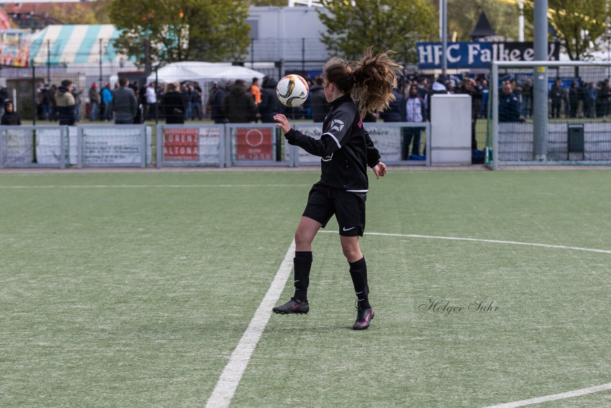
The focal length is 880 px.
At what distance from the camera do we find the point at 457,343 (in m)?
5.35

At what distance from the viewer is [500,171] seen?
1798 centimetres

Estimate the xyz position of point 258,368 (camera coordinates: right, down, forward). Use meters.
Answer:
(-0.26, 0.91, 4.86)

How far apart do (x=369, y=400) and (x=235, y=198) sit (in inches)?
378

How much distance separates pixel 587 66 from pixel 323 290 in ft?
44.6

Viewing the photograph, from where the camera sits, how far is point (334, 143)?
17.9 feet

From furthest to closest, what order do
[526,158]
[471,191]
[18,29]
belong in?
[18,29]
[526,158]
[471,191]

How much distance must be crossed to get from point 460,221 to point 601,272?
3.35 meters

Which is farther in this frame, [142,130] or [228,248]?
[142,130]

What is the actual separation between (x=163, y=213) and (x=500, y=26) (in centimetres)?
6943

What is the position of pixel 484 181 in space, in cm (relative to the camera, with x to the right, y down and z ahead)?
(324, -41, 1596)

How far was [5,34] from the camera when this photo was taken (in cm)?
5231

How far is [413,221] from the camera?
427 inches

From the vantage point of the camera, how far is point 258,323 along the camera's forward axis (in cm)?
593

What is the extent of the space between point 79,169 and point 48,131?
114 centimetres

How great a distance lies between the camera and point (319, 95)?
20031 mm

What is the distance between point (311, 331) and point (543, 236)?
4610mm

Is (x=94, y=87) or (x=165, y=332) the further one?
(x=94, y=87)

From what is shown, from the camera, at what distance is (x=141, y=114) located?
20.7 metres

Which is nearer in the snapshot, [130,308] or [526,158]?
[130,308]

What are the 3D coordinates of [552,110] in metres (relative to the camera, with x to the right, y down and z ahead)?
(5.60, -2.13, 19.95)

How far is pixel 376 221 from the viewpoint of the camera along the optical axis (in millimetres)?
10859

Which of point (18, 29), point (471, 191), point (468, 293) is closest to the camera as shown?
point (468, 293)
